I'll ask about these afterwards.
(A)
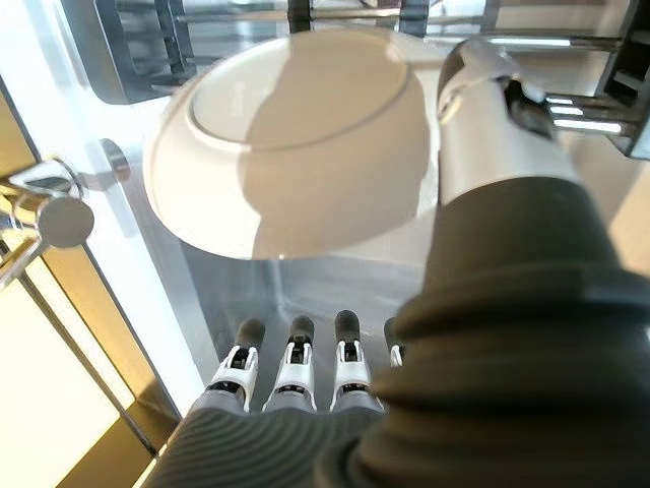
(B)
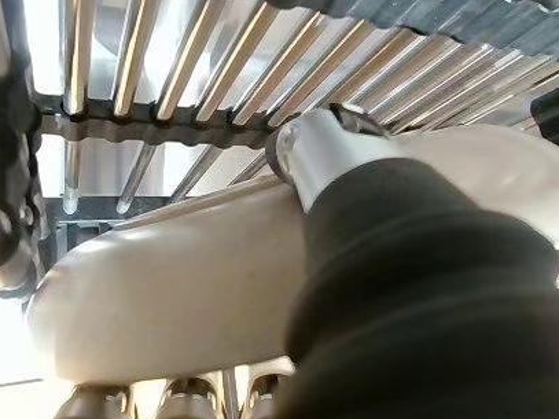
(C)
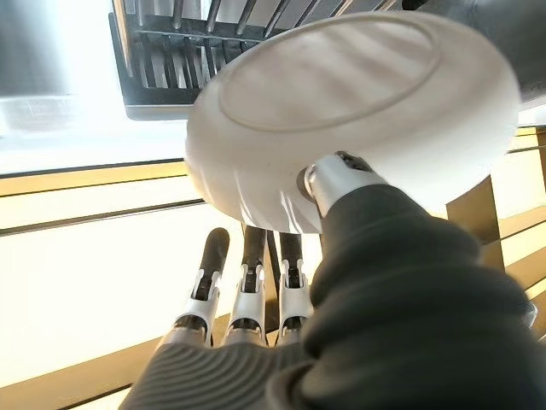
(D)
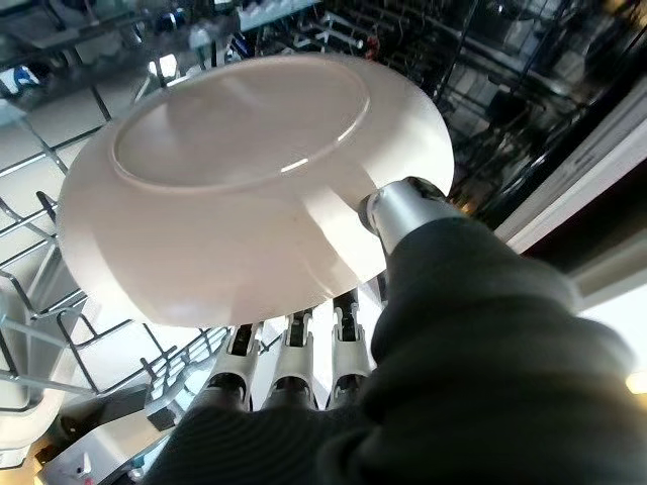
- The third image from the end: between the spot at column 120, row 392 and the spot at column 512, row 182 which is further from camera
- I'd go with the spot at column 512, row 182.
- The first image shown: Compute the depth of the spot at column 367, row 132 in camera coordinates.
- Depth: 12.5 centimetres.
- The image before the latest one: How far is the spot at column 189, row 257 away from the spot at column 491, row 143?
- About 35.4 centimetres apart.
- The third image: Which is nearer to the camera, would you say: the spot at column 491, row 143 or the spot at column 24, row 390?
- The spot at column 491, row 143 is nearer.
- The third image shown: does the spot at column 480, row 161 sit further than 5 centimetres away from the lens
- Yes.
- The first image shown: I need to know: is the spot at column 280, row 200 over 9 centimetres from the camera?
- Yes.
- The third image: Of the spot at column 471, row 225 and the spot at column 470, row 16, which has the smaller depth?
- The spot at column 470, row 16, by the look of it.
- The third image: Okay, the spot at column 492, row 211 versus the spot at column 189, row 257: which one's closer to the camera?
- The spot at column 189, row 257 is closest.
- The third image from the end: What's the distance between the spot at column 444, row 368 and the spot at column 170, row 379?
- Close to 7.1 centimetres.
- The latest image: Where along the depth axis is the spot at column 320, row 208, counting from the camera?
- About 11.8 centimetres from the camera.
